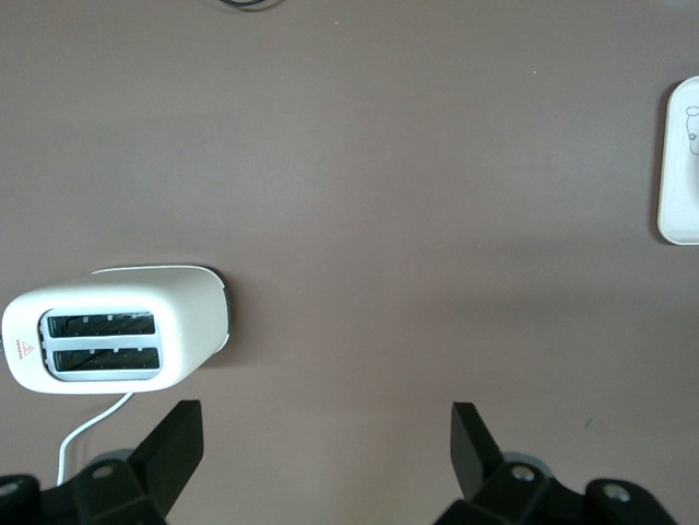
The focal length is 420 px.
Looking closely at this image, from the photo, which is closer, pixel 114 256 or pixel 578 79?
pixel 578 79

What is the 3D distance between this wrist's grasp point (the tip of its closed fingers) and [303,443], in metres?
0.55

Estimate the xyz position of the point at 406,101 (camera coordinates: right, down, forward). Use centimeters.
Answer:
(7.4, -22.8, 58.1)

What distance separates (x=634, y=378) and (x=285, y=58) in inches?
26.86

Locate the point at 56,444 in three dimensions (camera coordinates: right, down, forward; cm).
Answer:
(-48.5, 29.0, 68.6)

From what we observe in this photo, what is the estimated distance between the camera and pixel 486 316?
0.62 m

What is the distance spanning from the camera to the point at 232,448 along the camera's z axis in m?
0.67

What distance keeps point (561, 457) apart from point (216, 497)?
1.808 ft

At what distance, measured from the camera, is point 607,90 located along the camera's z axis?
56.5 centimetres

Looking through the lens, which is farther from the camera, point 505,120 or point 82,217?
point 82,217

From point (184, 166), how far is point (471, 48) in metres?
0.43

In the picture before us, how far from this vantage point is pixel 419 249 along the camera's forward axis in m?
0.61

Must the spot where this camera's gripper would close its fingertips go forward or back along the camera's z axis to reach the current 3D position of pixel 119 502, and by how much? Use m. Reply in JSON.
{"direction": "back", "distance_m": 0.074}

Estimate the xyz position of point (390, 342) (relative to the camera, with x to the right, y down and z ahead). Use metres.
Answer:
(0.056, 0.113, 0.632)

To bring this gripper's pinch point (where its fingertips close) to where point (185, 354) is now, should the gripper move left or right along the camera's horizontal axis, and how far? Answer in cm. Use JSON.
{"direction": "left", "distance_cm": 18.9}

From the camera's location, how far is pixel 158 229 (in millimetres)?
626

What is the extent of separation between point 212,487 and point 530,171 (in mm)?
690

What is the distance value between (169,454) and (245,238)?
20.37 inches

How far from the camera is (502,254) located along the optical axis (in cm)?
60.5

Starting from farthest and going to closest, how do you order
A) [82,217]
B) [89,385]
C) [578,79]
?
[82,217] > [578,79] > [89,385]

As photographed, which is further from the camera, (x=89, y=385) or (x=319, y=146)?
(x=319, y=146)

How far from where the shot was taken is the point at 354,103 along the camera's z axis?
585 millimetres

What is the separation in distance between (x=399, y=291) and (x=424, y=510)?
0.36 meters

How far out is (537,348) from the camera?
24.48 inches

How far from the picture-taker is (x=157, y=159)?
0.61 m

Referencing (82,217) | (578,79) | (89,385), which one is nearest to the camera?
(89,385)

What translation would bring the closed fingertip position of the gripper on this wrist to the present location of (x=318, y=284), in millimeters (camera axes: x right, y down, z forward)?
(-41, -36, 461)
